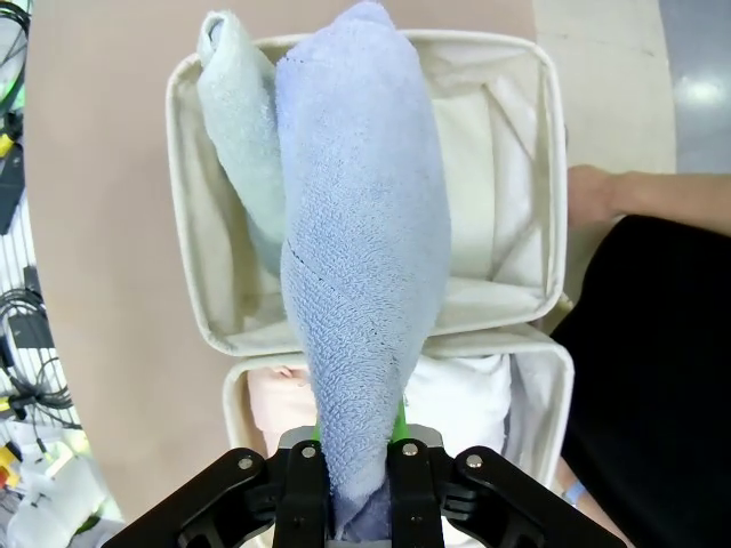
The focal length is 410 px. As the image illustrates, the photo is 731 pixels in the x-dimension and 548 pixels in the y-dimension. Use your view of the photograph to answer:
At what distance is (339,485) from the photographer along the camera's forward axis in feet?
0.314

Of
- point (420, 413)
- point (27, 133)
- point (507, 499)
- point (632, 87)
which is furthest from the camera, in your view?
point (632, 87)

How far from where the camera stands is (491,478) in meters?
0.090

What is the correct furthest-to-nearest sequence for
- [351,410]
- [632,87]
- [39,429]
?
[632,87] → [39,429] → [351,410]

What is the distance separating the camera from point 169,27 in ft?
1.105

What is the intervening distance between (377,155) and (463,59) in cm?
22.0

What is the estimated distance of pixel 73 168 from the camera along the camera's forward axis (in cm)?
36.7

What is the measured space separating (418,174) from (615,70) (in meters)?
1.528

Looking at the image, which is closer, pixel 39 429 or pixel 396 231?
pixel 396 231

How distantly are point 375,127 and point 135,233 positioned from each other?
36.1 cm

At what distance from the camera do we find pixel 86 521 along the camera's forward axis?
55.8cm

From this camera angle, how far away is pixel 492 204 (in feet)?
1.285

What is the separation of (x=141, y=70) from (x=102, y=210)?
0.511ft

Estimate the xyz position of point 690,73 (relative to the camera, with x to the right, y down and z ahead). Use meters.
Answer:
(1.352, -0.869, 1.181)

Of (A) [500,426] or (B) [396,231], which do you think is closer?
(B) [396,231]

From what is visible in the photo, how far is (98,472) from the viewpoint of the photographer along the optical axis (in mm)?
619

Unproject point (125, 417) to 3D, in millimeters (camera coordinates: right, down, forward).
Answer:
(-306, 172, 445)

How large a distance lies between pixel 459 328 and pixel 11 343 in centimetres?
77.1

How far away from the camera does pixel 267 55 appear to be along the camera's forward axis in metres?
0.245

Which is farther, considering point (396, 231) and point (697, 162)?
point (697, 162)

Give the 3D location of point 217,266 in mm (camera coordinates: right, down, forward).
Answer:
(-111, -11, 295)

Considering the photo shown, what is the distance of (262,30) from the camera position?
0.344m

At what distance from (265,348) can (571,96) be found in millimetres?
1351
